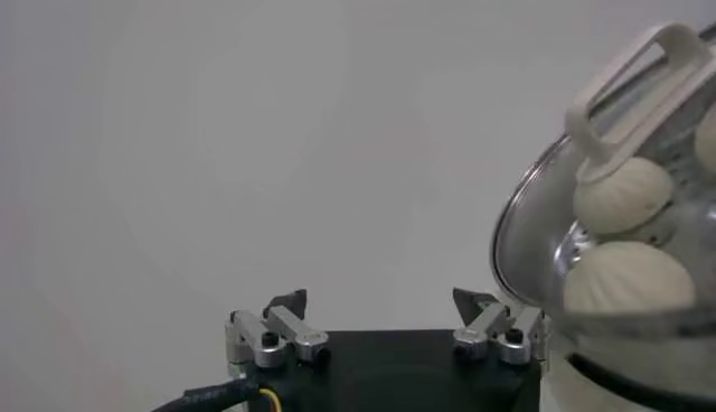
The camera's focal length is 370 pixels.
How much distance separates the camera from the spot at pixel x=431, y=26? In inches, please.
About 22.1in from the camera.
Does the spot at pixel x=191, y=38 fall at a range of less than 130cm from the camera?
yes
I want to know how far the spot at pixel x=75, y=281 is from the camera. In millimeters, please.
Maybe 634mm.
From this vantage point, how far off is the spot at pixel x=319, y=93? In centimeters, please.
Roughly 58.0cm.
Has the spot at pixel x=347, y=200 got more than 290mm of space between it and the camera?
yes
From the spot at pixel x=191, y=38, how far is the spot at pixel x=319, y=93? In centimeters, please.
Around 21.5cm.
